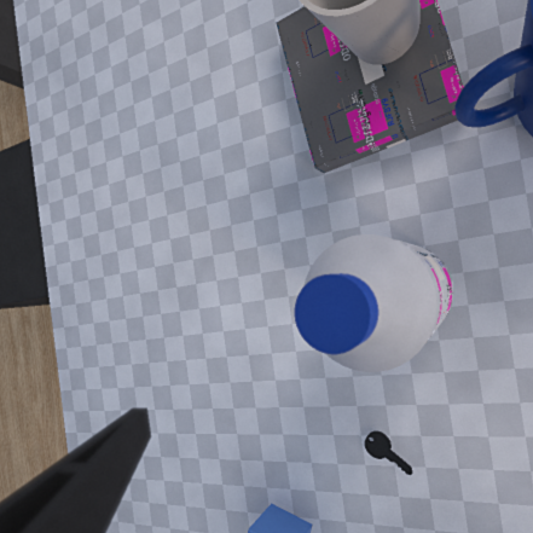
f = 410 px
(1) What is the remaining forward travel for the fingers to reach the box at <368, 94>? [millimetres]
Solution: about 235 millimetres
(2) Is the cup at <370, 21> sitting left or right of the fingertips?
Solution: right
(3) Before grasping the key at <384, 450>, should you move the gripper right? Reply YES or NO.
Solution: YES
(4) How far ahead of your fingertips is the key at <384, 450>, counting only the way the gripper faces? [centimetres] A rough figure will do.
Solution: about 18 centimetres
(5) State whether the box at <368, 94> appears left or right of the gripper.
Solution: right
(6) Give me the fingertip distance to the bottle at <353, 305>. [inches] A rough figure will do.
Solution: about 3 inches
